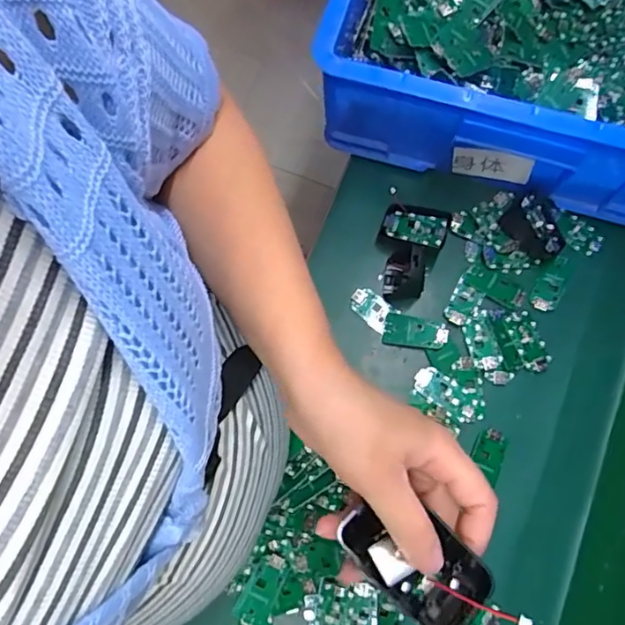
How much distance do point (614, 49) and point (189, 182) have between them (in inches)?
21.87

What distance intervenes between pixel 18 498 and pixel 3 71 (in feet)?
0.424

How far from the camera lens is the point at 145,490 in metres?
0.223

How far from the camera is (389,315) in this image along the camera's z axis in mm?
563

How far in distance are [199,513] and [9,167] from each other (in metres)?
0.204

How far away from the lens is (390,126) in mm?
549

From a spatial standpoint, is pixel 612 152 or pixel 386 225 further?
pixel 386 225

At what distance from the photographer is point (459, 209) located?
1.923 ft

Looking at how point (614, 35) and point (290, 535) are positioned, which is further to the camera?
point (614, 35)

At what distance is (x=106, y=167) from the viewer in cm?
18.3

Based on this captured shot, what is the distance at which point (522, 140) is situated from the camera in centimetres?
48.4

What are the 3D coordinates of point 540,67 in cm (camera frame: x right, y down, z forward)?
(24.7, -26.5, 58.1)

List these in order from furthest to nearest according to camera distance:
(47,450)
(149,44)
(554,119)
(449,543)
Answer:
(554,119) → (449,543) → (149,44) → (47,450)

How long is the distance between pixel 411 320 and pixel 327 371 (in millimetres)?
307

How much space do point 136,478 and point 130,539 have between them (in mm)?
30

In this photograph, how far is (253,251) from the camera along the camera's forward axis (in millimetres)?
300

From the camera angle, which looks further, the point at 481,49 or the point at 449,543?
the point at 481,49

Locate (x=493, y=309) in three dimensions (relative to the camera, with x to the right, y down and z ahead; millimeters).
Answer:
(190, -3, 563)

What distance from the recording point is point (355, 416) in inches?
10.06

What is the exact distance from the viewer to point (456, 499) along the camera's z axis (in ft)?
0.892

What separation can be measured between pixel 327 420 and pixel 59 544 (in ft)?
0.401

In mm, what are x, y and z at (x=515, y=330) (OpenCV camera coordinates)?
(211, 18, 556)

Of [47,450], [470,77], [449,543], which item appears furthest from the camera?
[470,77]
